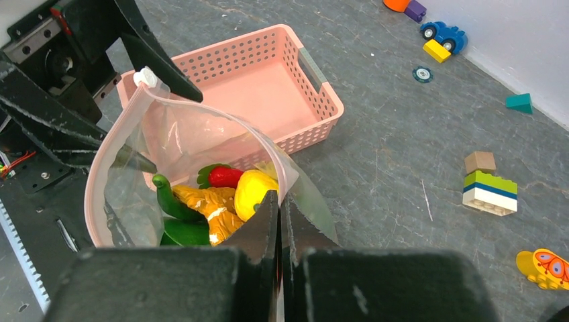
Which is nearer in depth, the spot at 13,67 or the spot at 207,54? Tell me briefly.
Pretty sure it's the spot at 13,67.

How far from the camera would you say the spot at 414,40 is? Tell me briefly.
It's about 0.61 m away.

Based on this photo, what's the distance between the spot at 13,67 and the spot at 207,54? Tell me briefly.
Approximately 0.32 m.

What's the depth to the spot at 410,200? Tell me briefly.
It's 0.46 m away.

